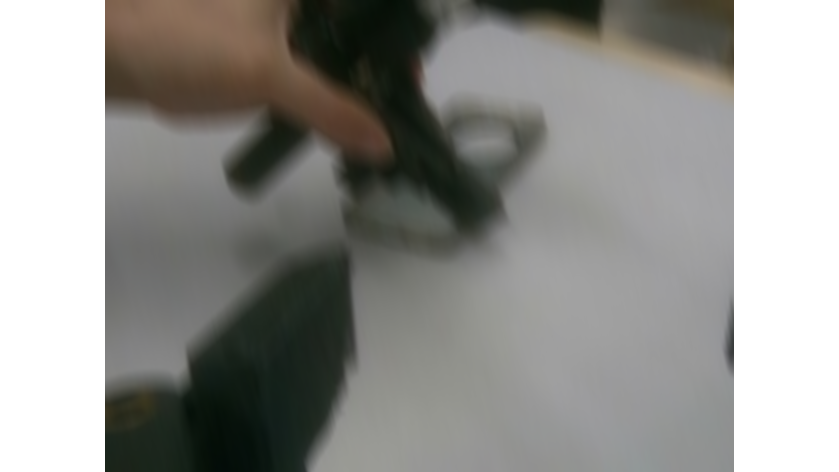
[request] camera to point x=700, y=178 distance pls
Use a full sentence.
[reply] The distance from the camera to point x=700, y=178 comes out to 33.6 cm.
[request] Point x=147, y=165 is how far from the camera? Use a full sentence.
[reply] Point x=147, y=165 appears at a camera distance of 41.8 cm.
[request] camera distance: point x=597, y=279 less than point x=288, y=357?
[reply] no
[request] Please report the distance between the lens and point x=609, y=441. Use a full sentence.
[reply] The z-distance from the camera to point x=609, y=441 is 19.8 cm.
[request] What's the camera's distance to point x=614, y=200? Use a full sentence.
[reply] Judging by eye, point x=614, y=200 is 32.6 cm from the camera.
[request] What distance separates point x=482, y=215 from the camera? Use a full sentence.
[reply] Along the camera's viewing axis, point x=482, y=215 is 28.5 cm out.
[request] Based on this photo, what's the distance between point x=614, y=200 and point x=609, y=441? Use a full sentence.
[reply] The estimated distance from point x=609, y=441 to point x=614, y=200 is 17.1 cm.
